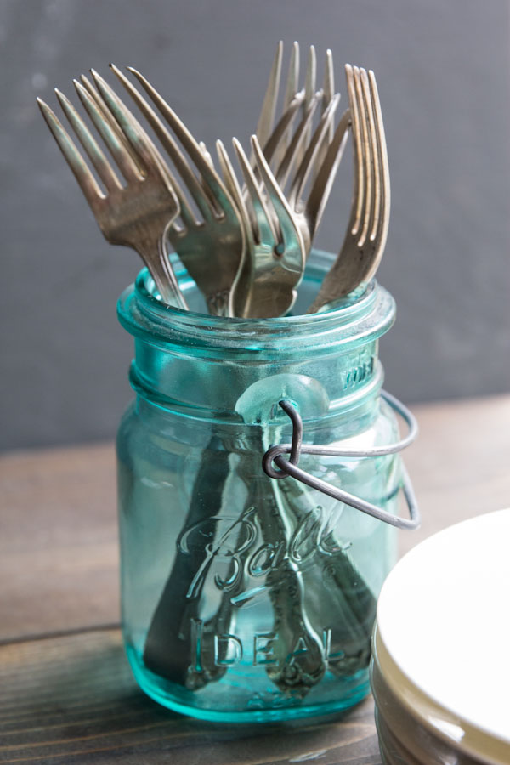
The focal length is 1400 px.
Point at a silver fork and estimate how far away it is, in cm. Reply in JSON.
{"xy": [211, 199], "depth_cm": 41.9}
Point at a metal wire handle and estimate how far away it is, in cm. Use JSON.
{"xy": [340, 452], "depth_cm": 39.5}
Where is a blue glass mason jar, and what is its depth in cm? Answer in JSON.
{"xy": [246, 530], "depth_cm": 40.8}
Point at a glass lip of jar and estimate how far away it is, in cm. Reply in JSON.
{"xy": [255, 331], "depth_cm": 39.0}
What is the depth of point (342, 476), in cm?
41.7
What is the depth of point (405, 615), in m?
0.370
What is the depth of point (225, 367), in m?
0.396
